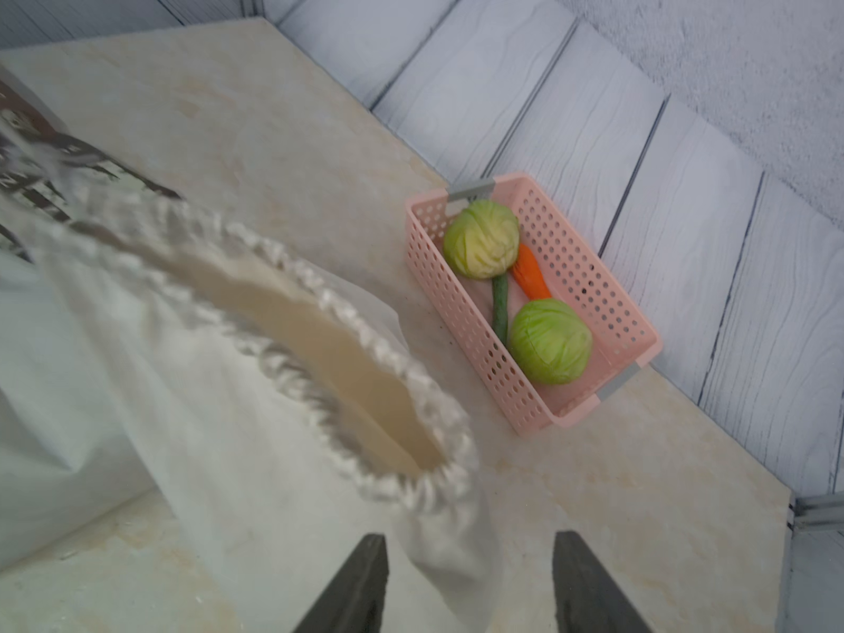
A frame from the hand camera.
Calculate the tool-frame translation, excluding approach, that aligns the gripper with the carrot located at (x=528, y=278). Move 7.6 cm right and 5.7 cm down.
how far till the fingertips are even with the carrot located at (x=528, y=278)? 39.4 cm from the fingertips.
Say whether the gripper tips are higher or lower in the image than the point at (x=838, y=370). The gripper tips are lower in the image.
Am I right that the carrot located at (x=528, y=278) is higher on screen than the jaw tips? Yes.
